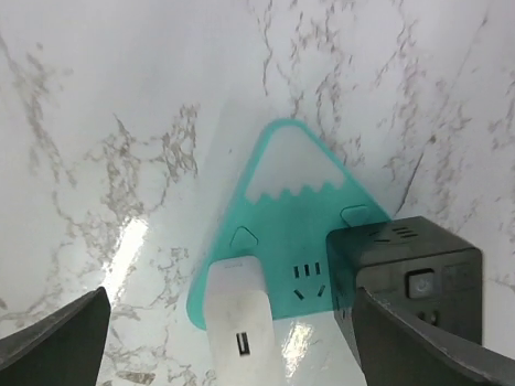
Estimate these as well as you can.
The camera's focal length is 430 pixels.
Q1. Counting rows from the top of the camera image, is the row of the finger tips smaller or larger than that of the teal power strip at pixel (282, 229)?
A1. larger

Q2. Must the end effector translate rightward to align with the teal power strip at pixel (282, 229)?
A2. yes

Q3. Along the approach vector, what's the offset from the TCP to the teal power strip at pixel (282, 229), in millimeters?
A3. approx. 83 mm

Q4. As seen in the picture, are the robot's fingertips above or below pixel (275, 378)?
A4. above

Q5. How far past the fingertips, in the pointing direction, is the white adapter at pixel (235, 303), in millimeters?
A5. approx. 27 mm

